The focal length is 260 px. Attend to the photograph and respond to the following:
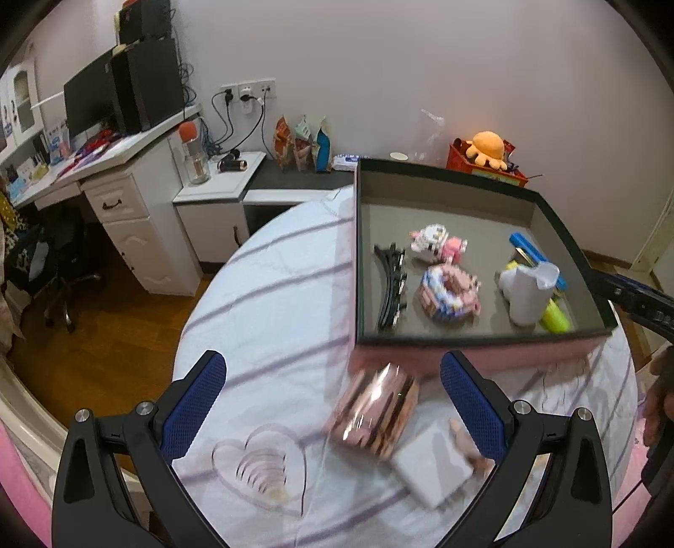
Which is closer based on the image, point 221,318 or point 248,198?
point 221,318

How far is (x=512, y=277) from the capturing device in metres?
0.21

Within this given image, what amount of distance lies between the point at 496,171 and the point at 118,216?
1.48 m

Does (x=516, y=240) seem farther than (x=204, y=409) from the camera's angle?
Yes

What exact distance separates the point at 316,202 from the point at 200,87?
107.4cm

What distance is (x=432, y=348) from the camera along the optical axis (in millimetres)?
147

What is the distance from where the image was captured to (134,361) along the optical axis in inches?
34.05

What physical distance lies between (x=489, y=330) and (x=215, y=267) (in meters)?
1.19

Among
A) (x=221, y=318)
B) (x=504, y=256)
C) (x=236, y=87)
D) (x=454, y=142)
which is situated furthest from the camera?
(x=454, y=142)

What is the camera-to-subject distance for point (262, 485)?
12.6 centimetres

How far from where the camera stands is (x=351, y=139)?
102.7 centimetres

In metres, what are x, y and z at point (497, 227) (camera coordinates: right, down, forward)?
(0.233, -0.069, 0.305)

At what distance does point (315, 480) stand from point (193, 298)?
1.16 meters

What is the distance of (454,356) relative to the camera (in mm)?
99

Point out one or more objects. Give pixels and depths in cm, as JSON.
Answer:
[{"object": "white card", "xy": [432, 470], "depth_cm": 11.9}, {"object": "striped cloth", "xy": [270, 295], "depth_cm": 22.7}, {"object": "rose-gold cylinder", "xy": [375, 413], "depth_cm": 13.2}]

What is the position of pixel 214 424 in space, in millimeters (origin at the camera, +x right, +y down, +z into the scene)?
(-83, 105, 151)

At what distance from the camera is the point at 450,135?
0.94m

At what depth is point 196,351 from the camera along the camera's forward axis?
0.19 metres
